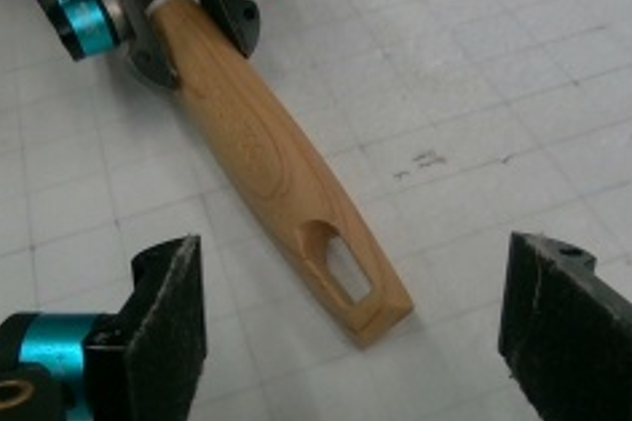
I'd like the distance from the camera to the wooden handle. 14.3 cm.
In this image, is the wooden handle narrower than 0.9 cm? Nope.
